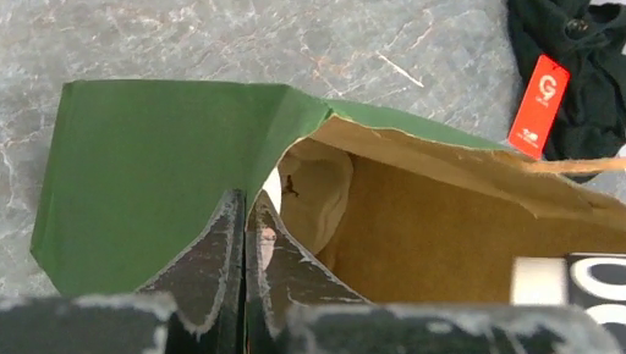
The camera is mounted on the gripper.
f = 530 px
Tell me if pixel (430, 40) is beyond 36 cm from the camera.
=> yes
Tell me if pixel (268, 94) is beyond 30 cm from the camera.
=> no
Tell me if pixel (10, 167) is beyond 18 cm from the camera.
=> yes
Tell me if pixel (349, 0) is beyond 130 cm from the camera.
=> no
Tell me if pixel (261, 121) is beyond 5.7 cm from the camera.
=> yes
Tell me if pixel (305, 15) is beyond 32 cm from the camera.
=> yes
